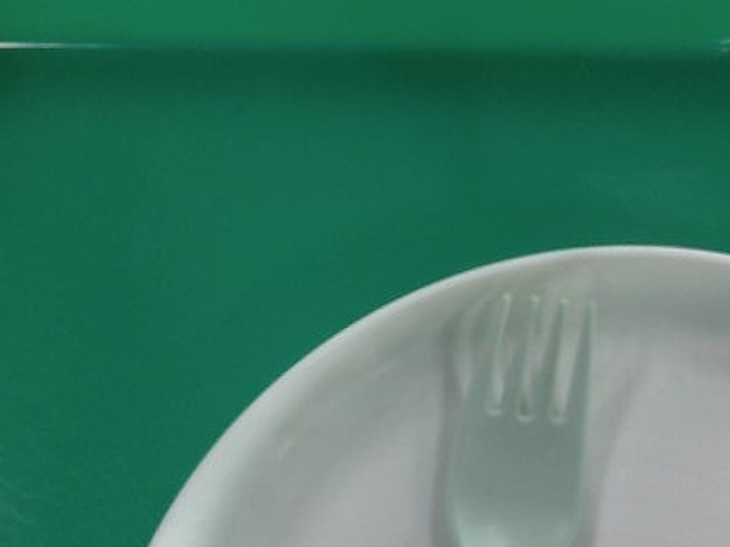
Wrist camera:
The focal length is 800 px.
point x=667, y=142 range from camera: 161 mm
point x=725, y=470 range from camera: 156 mm
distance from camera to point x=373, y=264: 166 mm
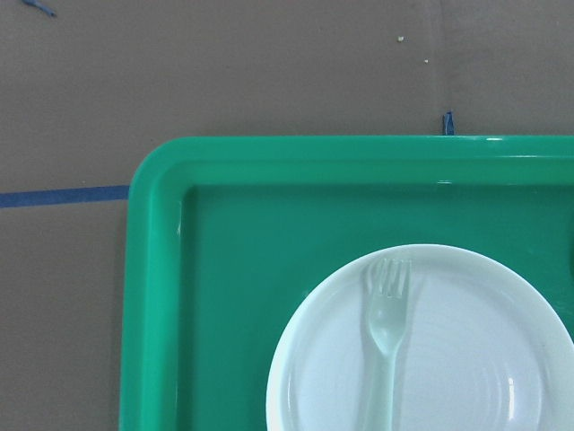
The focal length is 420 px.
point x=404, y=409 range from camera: 257 mm
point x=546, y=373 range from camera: 259 mm
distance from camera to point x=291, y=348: 252 mm
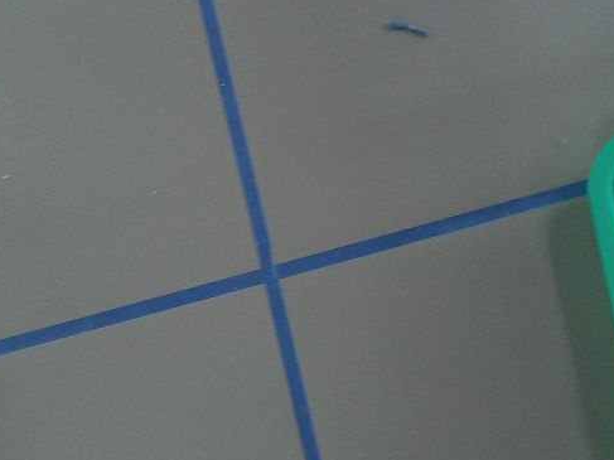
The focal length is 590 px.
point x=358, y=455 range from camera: 393 mm
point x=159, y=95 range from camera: 417 mm
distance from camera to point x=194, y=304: 406 mm
